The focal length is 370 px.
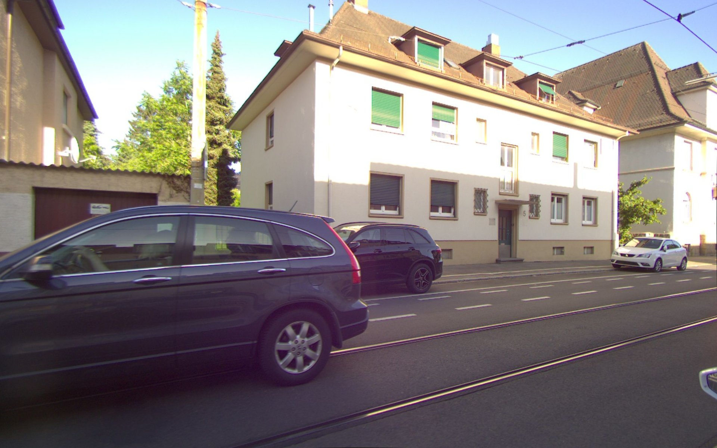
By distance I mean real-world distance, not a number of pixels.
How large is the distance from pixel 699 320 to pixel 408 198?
863cm

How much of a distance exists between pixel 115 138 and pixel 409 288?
20.8 m

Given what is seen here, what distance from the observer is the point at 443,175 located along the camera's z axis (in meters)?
14.3

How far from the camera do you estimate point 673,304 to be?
7705 mm

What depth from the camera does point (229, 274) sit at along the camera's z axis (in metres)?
3.23

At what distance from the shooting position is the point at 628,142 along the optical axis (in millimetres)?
26481

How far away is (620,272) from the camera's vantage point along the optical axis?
13866mm

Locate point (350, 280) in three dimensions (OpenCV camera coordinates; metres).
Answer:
(-0.11, 0.54, 3.89)

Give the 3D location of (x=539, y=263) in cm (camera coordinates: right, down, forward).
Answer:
(755, 148, 1555)

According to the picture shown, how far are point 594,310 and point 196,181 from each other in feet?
30.7

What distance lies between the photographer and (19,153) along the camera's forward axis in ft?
32.3

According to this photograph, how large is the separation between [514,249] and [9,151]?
1760 cm

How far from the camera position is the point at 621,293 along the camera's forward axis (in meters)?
8.75

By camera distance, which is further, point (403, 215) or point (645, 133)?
point (645, 133)

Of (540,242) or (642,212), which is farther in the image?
(642,212)

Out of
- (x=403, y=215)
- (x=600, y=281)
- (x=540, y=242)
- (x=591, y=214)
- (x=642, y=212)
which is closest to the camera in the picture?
(x=600, y=281)

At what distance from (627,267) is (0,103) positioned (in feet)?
71.4

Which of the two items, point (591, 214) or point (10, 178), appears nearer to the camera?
point (10, 178)

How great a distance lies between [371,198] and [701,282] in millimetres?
10344

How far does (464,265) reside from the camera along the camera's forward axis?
45.1ft

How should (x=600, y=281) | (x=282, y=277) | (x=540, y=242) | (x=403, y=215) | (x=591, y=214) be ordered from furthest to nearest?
1. (x=591, y=214)
2. (x=540, y=242)
3. (x=403, y=215)
4. (x=600, y=281)
5. (x=282, y=277)

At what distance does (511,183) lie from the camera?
655 inches

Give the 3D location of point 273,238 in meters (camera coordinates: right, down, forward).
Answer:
(-0.85, 0.11, 3.58)
